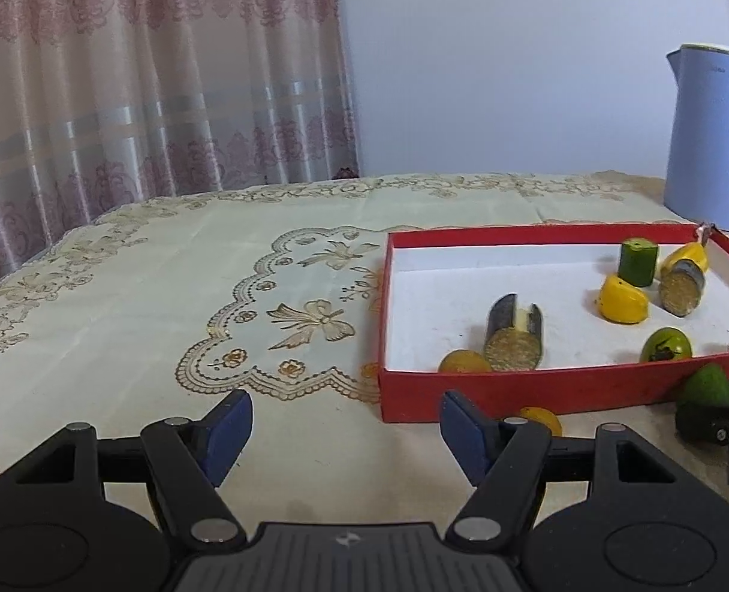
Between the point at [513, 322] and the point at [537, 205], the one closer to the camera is the point at [513, 322].
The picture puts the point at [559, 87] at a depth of 1.072 meters.
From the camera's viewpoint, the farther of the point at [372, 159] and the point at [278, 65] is the point at [372, 159].
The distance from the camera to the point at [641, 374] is 0.194 meters.
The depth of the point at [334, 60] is 1.267 meters.
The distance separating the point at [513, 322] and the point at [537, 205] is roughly 0.327 meters.
